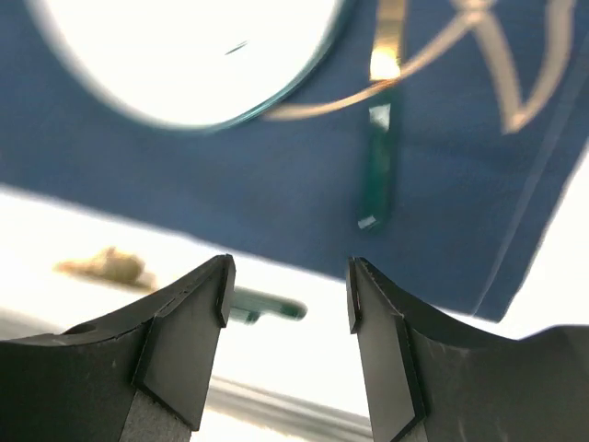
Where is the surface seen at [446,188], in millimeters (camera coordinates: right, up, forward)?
(83, 17, 208)

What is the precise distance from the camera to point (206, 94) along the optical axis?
0.707 ft

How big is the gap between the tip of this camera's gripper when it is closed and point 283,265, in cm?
11.3

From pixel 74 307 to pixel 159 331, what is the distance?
319mm

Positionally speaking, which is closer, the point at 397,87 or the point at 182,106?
the point at 397,87

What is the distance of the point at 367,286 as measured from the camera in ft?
0.37

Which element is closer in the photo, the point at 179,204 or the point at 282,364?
the point at 179,204

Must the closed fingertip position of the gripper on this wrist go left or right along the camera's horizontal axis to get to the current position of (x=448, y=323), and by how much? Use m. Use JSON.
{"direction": "right", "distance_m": 0.039}

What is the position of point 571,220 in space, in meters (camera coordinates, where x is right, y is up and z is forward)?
(0.152, -0.001, 0.202)

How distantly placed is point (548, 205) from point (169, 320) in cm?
20.6

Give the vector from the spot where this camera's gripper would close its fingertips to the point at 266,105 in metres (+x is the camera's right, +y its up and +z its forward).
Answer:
(-0.015, 0.084, 0.059)

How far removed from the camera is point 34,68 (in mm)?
239

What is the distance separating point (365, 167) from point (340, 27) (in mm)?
77

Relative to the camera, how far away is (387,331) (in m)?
0.09

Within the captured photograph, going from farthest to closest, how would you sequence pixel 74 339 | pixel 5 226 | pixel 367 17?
pixel 5 226 → pixel 367 17 → pixel 74 339

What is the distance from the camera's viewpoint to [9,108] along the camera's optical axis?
0.26 meters

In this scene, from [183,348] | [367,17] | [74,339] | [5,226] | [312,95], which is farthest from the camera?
[5,226]

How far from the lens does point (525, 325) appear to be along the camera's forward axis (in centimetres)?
23.5

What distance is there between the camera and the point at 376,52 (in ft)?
0.62

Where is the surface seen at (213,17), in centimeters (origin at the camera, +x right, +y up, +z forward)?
(-5.0, 11.2, 20.0)

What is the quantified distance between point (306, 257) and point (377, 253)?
0.05 meters

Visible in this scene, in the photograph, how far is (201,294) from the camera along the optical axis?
111 millimetres

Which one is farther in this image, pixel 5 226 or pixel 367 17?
pixel 5 226

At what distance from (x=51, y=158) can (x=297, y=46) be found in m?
0.20

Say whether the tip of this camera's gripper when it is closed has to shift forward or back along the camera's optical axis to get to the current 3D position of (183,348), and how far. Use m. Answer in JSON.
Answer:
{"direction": "back", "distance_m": 0.052}

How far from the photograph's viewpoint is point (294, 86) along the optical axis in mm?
201

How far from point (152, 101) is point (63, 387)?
209 millimetres
